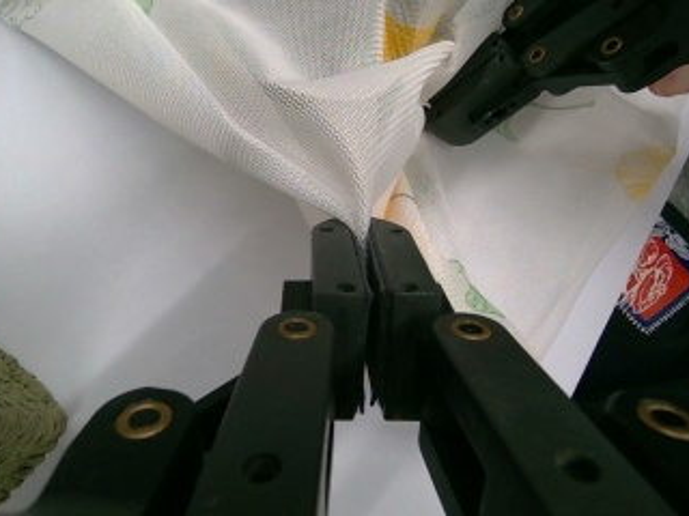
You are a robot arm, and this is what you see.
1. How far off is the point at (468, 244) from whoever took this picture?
Its depth is about 0.188 meters.
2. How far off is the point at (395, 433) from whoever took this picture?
Its depth is about 0.153 meters.
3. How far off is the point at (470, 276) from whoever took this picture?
Its depth is about 0.185 meters.
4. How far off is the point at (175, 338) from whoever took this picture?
Its depth is about 0.142 meters.
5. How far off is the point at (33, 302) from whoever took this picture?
Its depth is about 0.133 meters.
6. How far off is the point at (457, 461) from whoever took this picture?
Its depth is about 0.071 meters.
